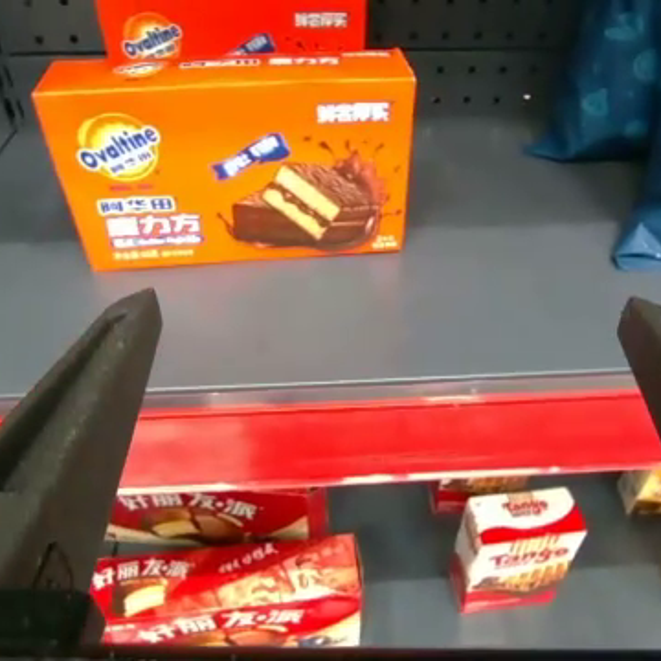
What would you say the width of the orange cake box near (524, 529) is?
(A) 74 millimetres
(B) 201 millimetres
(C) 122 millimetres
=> C
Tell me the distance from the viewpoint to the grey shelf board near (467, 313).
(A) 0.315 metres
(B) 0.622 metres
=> A
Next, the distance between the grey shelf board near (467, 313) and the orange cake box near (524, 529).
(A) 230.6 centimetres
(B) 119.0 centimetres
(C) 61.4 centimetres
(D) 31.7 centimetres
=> D
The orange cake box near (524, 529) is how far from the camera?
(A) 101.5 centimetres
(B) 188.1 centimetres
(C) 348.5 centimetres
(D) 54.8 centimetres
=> D
